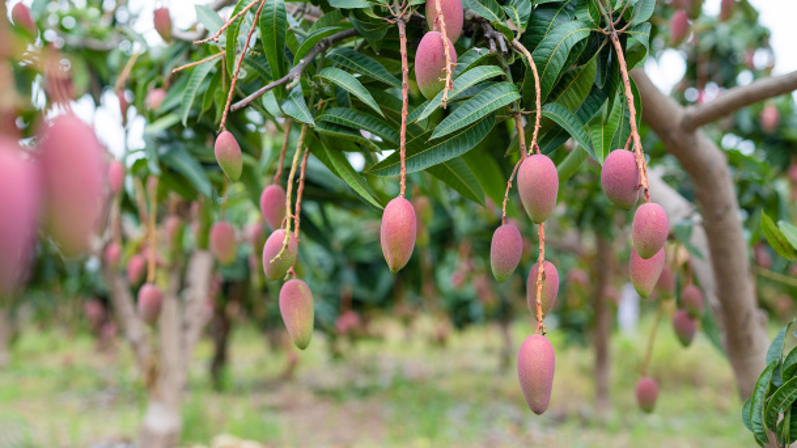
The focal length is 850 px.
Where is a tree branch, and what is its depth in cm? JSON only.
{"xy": [297, 67], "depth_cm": 117.6}
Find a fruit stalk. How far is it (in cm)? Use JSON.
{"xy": [632, 117], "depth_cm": 97.9}
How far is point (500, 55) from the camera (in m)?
1.15
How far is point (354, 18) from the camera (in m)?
1.23
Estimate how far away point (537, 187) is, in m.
0.99
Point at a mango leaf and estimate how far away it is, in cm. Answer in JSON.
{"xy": [435, 149], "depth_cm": 111.4}
